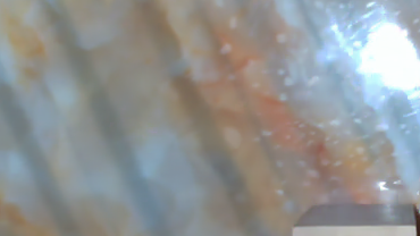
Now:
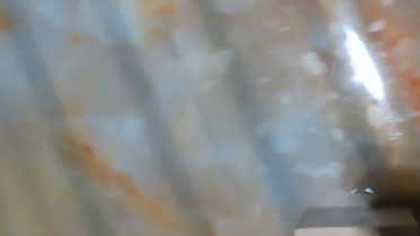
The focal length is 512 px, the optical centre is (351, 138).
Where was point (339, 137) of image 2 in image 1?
[200, 160]
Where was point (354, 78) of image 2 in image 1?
[209, 102]
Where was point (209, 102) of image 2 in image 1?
[79, 134]
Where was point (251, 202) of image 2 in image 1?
[124, 226]
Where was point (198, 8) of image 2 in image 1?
[63, 46]
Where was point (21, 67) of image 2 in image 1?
out of view
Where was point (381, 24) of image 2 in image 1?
[229, 47]
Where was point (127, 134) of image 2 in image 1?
[12, 168]
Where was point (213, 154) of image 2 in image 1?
[87, 183]
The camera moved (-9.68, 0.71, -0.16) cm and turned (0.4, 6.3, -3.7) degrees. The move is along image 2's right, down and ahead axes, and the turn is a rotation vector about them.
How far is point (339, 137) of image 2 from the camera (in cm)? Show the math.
Match in image 1: (200, 160)
Lens distortion: small
Without the rotation = (200, 160) rotated by (-0.4, -6.3, 3.7) degrees = (135, 152)
Shift in x = 135 - 339 = -204 px
Pixels from centre = 135 - 351 = -216 px
Depth = (focal length * move right - pixels from centre * move ahead) / shift = (512 * (-9.68) - (-216) * (-0.16)) / (-204) = (-4956.16 - 34.56) / (-204) = -4990.72 / (-204) = 24.5 cm
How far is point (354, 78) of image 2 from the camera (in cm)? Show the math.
Match in image 1: (209, 102)
Lens distortion: small
Without the rotation = (209, 102) rotated by (-0.4, -6.3, 3.7) degrees = (149, 93)
Shift in x = 149 - 354 = -205 px
Pixels from centre = 149 - 351 = -202 px
Depth = (focal length * move right - pixels from centre * move ahead) / shift = (512 * (-9.68) - (-202) * (-0.16)) / (-205) = (-4956.16 - 32.32) / (-205) = -4988.48 / (-205) = 24.3 cm
